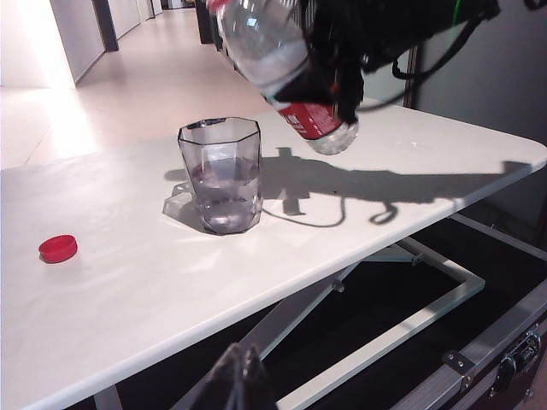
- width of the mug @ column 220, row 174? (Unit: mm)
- Something like 69 mm.
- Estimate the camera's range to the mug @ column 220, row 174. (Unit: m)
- Around 0.370 m.
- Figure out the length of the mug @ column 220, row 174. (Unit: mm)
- It measures roughly 124 mm.
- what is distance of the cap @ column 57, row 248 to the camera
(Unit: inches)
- I'd estimate 14.8 in.
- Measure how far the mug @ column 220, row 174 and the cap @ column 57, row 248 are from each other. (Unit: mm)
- Close to 174 mm.
